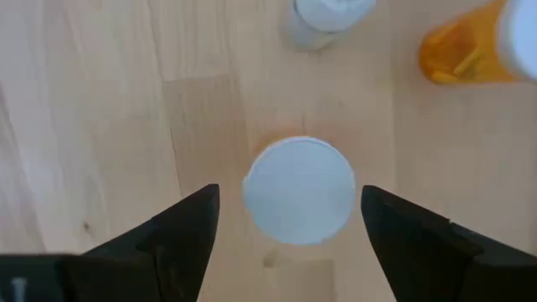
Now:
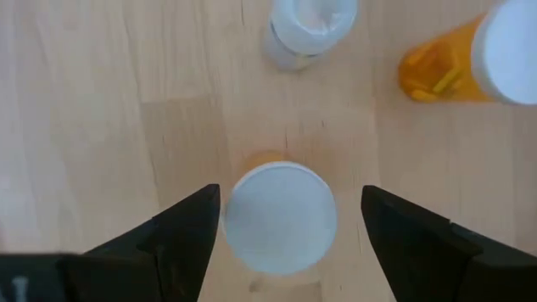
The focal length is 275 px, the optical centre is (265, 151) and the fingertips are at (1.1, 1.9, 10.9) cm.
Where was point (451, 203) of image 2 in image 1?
[466, 194]
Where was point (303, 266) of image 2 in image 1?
[318, 240]
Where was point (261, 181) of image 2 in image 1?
[280, 156]
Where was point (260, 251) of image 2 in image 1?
[278, 221]
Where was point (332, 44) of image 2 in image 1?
[354, 20]
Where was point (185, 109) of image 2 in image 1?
[205, 87]
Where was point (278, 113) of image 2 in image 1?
[297, 92]
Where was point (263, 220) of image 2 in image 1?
[281, 194]
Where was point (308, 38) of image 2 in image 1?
[330, 13]
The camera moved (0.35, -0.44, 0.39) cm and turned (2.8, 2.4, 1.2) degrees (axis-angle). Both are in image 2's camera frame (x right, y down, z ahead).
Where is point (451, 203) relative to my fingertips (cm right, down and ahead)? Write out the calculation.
In image 1: (466, 194)
Lens distortion: small
Without the rotation = (466, 194) rotated by (-2.8, -2.4, -1.2) degrees = (451, 202)
Parallax in y = 202 - 203 = -1 px, too small to triangulate
Estimated depth ≈ 18.3 cm
Right of the camera ≈ 12.6 cm
Down from the camera ≈ 3.5 cm
From the fingertips = (right, down, depth) - fingertips = (12.6, 3.5, 18.3) - (1.1, 1.9, 10.9) = (11.5, 1.6, 7.4) cm
Between the fingers? no
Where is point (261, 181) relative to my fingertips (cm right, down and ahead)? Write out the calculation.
In image 1: (280, 156)
Lens distortion: small, but the shift is too small to rely on once the turn is undone
Estimated depth ≈ 10.1 cm
Right of the camera = (x - centre x) × depth / focal length = (261 - 265) × 10.1 / 275 = -0.1 cm
Down from the camera = (y - centre y) × depth / focal length = (181 - 151) × 10.1 / 275 = 1.1 cm
From the fingertips = (right, down, depth) - fingertips = (-0.1, 1.1, 10.1) - (1.1, 1.9, 10.9) = (-1.2, -0.8, -0.8) cm
Between the fingers? yes
